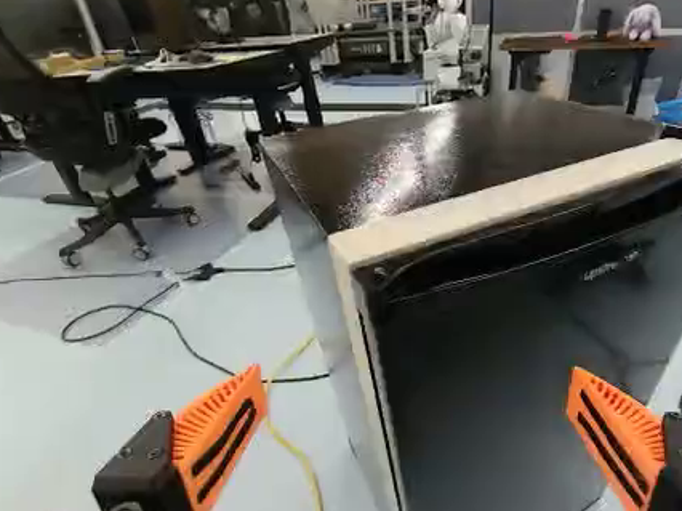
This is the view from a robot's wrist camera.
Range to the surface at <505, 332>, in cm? Roughly 29.9cm
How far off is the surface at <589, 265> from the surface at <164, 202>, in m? Roughly 2.770m
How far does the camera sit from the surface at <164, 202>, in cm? Roughly 272.1cm
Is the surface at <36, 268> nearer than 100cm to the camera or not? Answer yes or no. No
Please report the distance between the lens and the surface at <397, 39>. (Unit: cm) Roughly 550.7cm
